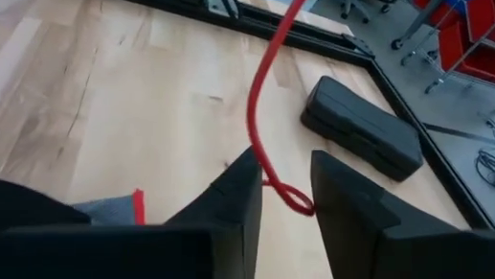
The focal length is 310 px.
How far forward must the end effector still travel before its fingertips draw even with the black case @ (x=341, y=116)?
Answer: Roughly 25.4 centimetres ahead of the tips.
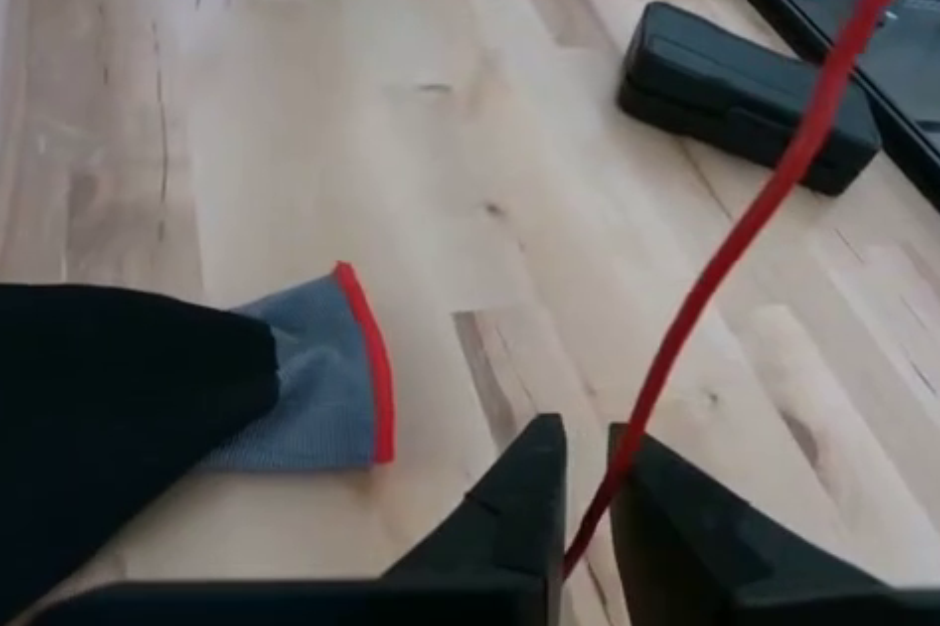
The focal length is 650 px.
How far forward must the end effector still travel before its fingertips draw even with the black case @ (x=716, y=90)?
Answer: Roughly 30.0 centimetres ahead of the tips.
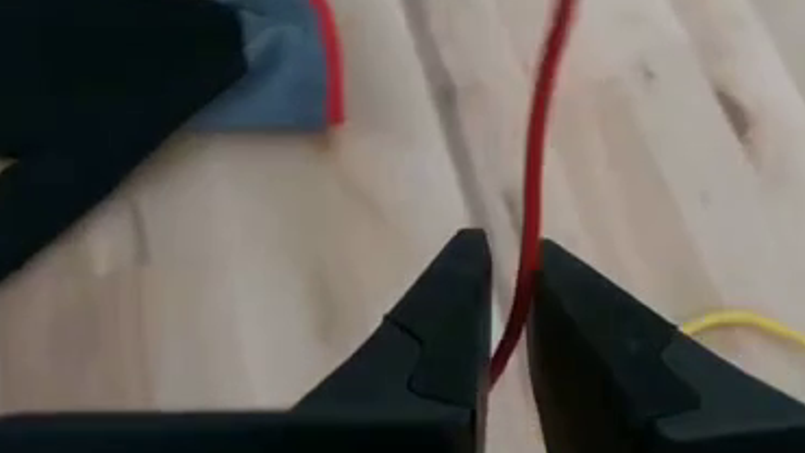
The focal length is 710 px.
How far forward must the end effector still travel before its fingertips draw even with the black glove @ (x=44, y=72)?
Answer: Roughly 15.1 centimetres ahead of the tips.
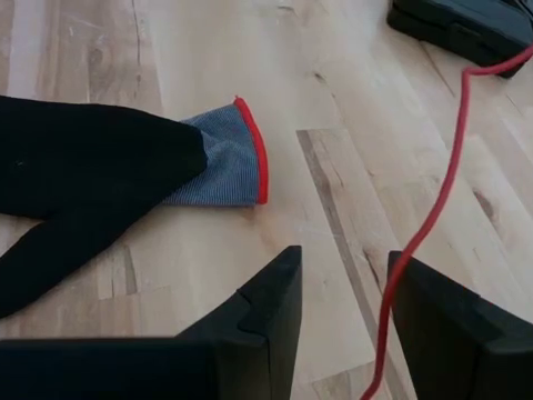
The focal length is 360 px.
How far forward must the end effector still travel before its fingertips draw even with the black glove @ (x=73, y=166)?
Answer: Roughly 9.4 centimetres ahead of the tips.
